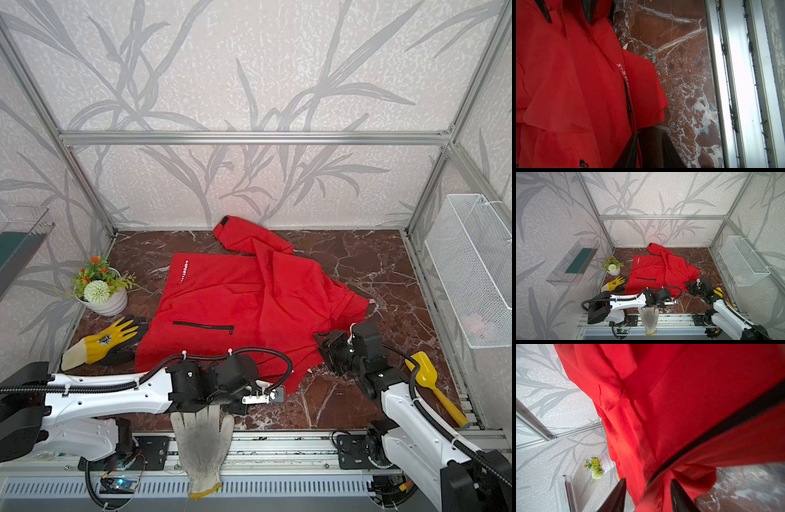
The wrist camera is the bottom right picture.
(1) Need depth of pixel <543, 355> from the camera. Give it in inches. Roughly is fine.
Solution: 15 inches
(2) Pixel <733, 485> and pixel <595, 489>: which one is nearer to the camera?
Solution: pixel <733, 485>
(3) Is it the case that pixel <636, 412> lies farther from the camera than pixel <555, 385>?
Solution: no
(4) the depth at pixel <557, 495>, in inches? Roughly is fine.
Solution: 22 inches
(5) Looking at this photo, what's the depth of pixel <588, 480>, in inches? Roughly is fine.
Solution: 28 inches
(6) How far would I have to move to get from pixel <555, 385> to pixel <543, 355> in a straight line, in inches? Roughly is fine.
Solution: 5 inches
